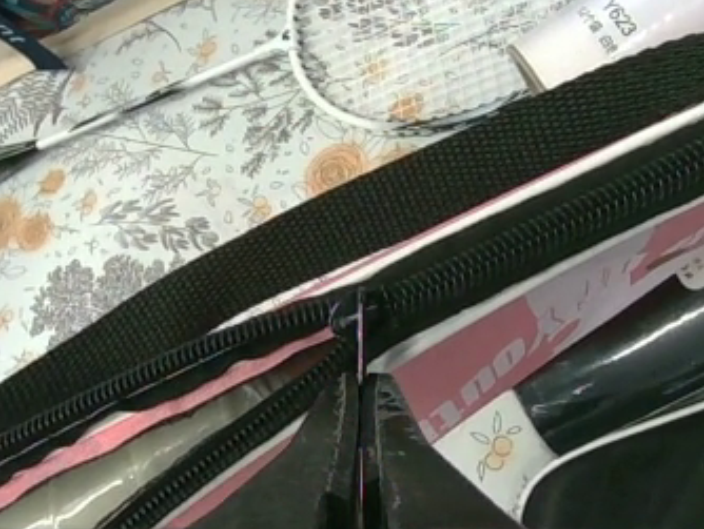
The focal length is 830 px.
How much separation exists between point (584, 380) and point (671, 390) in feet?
0.123

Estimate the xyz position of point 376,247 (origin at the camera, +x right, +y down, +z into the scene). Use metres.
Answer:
(0.005, -0.003, 0.158)

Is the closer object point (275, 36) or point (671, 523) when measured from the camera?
point (671, 523)

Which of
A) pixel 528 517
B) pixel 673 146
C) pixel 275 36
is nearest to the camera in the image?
pixel 673 146

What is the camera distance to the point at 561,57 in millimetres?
365

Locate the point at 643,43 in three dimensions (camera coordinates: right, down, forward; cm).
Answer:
(12.6, -9.6, 35.7)

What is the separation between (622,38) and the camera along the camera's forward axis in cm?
35.8

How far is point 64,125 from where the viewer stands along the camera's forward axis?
0.612 meters

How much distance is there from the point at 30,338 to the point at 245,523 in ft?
1.672

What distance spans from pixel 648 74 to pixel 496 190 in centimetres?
3.5

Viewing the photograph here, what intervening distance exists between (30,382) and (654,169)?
12.8cm

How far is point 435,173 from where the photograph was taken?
160 millimetres

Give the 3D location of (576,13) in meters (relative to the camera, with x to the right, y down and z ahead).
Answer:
(0.100, -0.112, 0.370)

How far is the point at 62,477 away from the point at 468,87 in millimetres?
347

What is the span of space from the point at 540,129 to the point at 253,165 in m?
0.370

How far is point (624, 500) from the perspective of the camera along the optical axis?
13.06 inches

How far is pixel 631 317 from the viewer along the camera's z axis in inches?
12.54

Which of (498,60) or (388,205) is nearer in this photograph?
(388,205)

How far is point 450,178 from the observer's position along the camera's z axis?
15.9cm

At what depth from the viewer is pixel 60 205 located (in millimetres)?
581

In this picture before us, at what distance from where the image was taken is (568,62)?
0.364 meters

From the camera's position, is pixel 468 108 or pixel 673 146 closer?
pixel 673 146

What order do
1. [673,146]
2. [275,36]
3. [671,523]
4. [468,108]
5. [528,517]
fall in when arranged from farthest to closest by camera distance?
[275,36] > [468,108] > [528,517] > [671,523] > [673,146]
